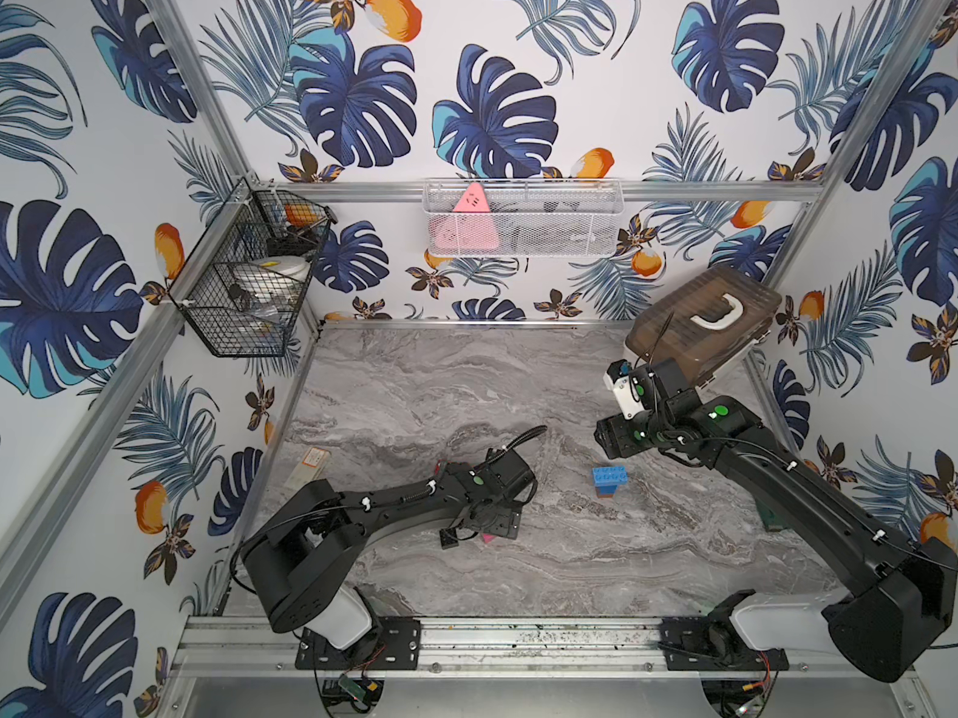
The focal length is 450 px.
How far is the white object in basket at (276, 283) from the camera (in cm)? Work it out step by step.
Real span ≈ 11.0 cm
Endpoints: (246, 283), (307, 283)
Span in the image = 307 − 246 = 61 px
Distance from the camera = focal length × real span / span in the image = 450 × 11.0 / 61 = 81.1 cm
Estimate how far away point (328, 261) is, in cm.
112.2
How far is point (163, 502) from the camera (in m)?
0.732
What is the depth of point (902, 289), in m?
0.772
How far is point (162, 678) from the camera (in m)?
0.723
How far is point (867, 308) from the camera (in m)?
0.847
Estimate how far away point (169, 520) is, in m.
0.744
